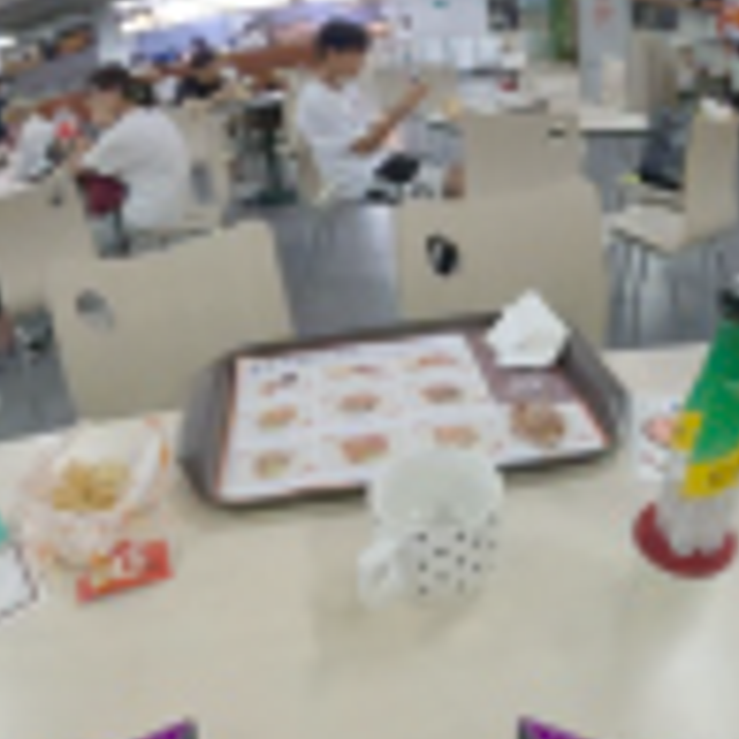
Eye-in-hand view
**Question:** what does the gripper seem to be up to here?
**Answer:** probably clearing or arranging tabletop items

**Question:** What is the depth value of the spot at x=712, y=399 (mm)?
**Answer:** 393

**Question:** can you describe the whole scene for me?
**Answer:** it's a blurry view of a pale table in what looks like a busy cafeteria or food court. A dark tray with a printed paper liner sits on the table, along with a dotted white mug, a container of yellowish food, a red packet and a green and yellow object on the right. Behind it are beige chairs and several people sitting down, some in white shirts.

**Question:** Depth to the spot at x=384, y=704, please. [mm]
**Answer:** 382

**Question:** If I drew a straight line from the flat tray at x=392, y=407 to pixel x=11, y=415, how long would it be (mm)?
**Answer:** 2246

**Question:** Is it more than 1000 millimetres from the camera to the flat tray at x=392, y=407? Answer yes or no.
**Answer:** No.

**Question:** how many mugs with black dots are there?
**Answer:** there's one mug with black dots.

